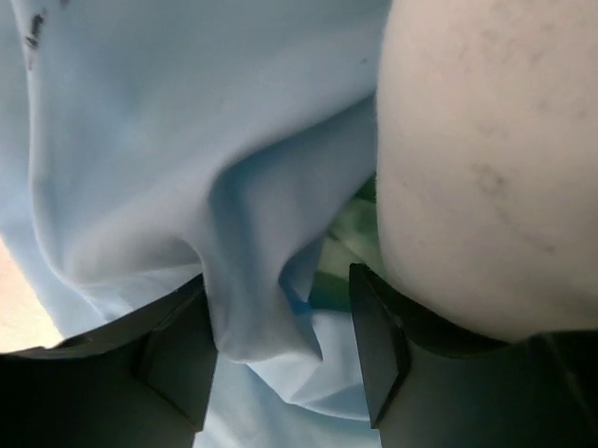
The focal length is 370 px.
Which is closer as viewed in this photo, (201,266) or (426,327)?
(426,327)

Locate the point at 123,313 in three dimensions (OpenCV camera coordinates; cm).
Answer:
(-6.1, 3.1, 12.7)

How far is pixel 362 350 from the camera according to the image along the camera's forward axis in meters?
0.120

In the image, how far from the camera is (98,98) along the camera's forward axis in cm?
10.4

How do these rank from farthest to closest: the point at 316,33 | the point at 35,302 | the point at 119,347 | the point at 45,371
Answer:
the point at 35,302 > the point at 316,33 > the point at 119,347 > the point at 45,371

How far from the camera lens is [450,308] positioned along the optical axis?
3.52 inches

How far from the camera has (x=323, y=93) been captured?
96mm

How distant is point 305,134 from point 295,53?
0.022m

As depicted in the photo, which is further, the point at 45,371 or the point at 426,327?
the point at 426,327

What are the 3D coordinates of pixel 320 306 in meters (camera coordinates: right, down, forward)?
(0.008, 0.030, 0.136)

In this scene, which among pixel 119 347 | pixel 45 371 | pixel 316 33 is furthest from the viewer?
pixel 316 33

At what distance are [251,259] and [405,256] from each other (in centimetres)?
4.7

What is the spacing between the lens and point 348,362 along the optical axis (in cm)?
14.0

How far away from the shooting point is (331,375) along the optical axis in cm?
14.0

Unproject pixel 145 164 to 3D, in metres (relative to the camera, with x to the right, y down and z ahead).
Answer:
(-0.045, -0.017, 0.108)

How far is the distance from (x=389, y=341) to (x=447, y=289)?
0.063ft

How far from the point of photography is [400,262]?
0.100 metres

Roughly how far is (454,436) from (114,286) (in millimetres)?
108

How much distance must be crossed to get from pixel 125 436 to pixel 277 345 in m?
0.061

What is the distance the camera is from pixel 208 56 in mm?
99

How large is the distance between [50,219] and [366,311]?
10.0 cm

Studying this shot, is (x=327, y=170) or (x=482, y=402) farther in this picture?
(x=327, y=170)

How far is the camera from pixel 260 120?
0.323 feet
